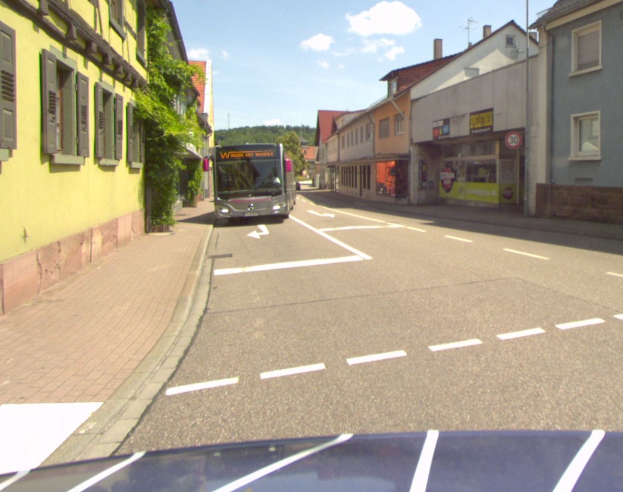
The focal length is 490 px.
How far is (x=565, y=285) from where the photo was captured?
667cm

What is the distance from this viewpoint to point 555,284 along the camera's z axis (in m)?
6.73

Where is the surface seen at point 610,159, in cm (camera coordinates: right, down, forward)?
(861, -240, 1236)

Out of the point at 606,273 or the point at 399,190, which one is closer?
the point at 606,273

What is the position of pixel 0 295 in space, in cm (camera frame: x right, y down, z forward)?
(-326, 49, 656)

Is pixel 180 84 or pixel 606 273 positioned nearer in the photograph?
pixel 606 273

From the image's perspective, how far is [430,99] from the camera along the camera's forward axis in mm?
24635

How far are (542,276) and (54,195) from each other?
24.7ft

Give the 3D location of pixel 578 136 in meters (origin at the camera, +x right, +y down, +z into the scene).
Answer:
(8.45, -3.39, 13.73)

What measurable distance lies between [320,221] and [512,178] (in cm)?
898

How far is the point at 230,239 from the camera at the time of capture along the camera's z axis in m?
15.8

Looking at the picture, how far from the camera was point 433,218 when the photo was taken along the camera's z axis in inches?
813

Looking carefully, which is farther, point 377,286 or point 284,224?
point 284,224

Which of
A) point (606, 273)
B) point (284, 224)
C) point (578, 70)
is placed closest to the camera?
point (606, 273)

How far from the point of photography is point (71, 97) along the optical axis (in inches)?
347

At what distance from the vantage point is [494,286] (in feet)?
22.8

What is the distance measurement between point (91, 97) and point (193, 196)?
22.9 meters

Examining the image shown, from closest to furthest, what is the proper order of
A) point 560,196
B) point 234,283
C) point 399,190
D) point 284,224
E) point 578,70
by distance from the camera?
1. point 234,283
2. point 578,70
3. point 560,196
4. point 284,224
5. point 399,190

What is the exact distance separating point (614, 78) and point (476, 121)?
8.06 metres

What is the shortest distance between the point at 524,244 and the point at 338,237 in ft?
17.4

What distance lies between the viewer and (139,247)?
1335 cm

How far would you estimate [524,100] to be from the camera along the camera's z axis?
52.9ft

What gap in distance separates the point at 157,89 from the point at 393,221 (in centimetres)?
952
